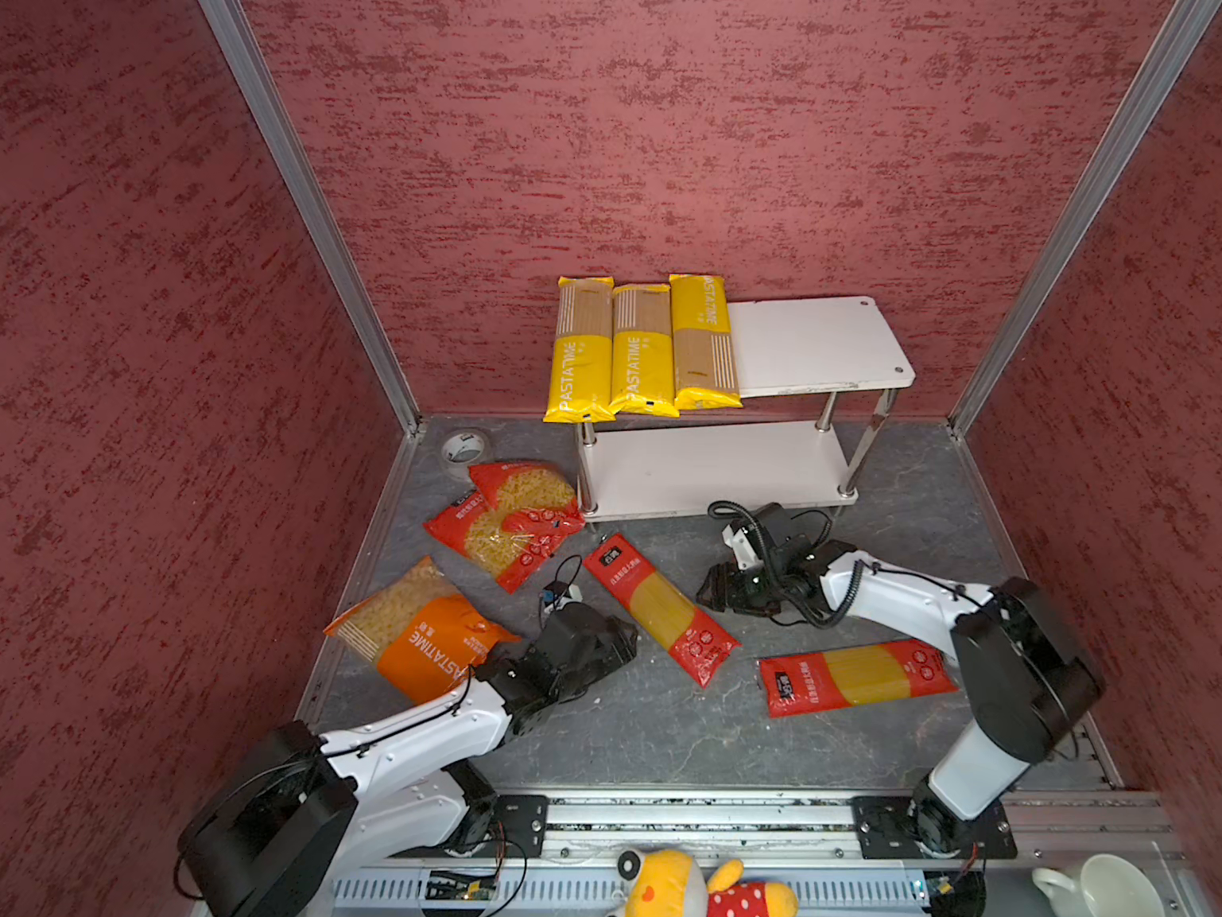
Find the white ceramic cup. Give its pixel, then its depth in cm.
(1111, 900), 69.0 cm
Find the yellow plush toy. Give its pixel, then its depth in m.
(668, 903), 0.642 m
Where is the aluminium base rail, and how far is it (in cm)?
(542, 887), 71.5 cm
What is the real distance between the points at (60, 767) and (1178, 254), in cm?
137.7
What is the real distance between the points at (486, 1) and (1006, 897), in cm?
127.9
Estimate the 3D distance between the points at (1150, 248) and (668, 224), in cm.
68.1
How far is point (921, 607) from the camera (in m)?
0.54
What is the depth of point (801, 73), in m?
0.76
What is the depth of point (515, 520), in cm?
93.1
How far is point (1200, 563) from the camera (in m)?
0.71
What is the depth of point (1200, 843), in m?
0.72
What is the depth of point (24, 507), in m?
0.51
